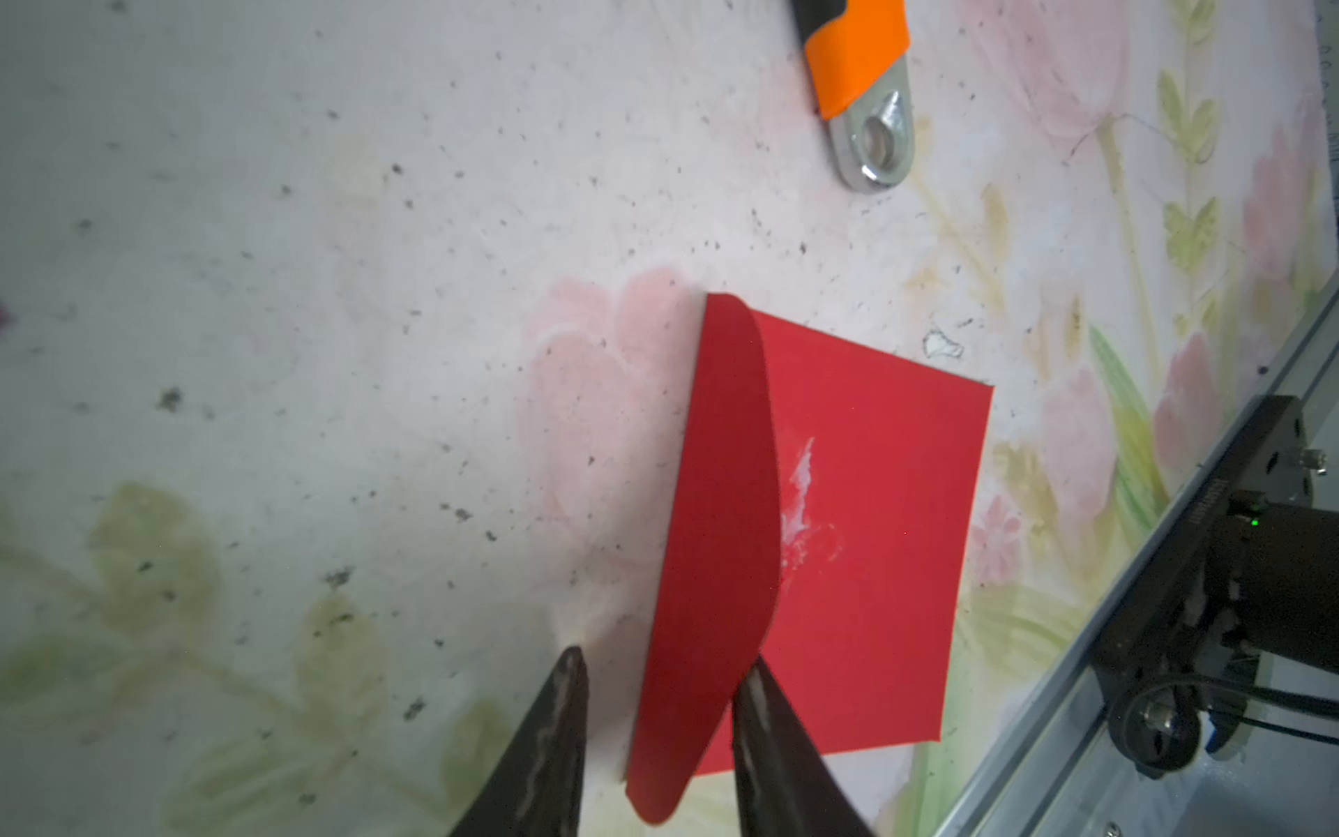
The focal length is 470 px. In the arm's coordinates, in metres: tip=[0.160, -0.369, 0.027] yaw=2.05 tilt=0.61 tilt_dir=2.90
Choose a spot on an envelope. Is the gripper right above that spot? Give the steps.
Envelope: at (876, 449)
Where the gripper would land: (633, 638)
Gap right in the picture ≈ 0.075 m
Gap up in the picture ≈ 0.038 m
Picture right, in the arm's axes = (cos(yaw), sin(yaw)) = (cos(2.05), sin(2.05)) = (-0.461, 0.887)
Picture up, in the arm's axes = (-sin(yaw), cos(yaw)) = (-0.887, -0.461)
Move = gap right · picture right + gap up · picture up = 0.075 · (-0.461, 0.887) + 0.038 · (-0.887, -0.461) = (-0.068, 0.049) m
New position = tip + move = (0.160, -0.369) + (-0.068, 0.049) = (0.092, -0.320) m
Length of the move = √((-0.068)² + 0.049²) = 0.084 m
Lined up (within 0.02 m)? 0.084 ≥ 0.02, so no
